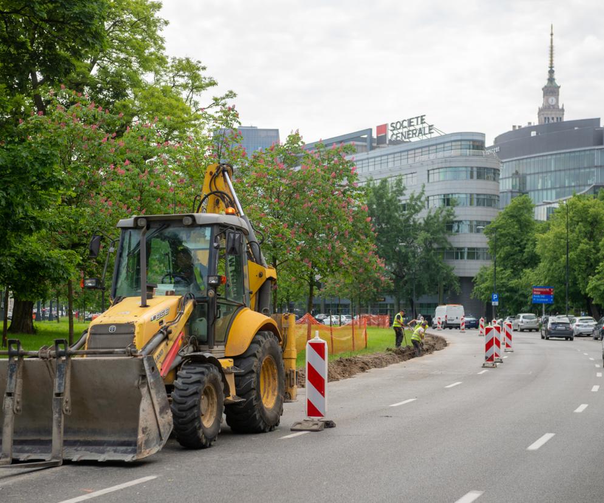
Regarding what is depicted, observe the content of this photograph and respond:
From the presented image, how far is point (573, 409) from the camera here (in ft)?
50.9

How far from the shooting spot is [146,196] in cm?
2664

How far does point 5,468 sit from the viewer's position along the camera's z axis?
8.87m

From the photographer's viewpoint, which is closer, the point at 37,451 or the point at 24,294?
the point at 37,451

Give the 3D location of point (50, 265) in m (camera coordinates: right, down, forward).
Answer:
(-7.12, 0.40, 24.17)

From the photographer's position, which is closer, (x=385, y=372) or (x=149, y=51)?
(x=385, y=372)

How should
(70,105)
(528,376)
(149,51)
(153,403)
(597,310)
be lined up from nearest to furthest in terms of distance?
(153,403)
(528,376)
(70,105)
(149,51)
(597,310)

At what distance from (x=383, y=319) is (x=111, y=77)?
4559 cm

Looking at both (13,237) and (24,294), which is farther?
(24,294)

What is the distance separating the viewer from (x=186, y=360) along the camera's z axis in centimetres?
1043

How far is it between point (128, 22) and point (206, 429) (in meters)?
29.8

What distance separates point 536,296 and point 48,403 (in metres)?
74.4

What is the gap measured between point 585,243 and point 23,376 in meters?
71.5

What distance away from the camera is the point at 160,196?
26625mm

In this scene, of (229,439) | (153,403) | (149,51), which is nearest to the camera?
(153,403)

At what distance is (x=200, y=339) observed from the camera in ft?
36.4

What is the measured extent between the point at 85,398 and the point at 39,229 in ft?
35.2

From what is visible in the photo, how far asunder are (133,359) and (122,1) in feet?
97.9

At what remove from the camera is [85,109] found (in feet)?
87.0

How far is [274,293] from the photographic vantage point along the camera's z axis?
33688mm

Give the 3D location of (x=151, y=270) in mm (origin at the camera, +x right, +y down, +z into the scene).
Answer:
(-1974, 242, 11180)

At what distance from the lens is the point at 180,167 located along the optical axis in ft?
87.5

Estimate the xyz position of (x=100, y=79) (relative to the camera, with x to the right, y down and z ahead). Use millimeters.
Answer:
(-8267, -7045, 35094)
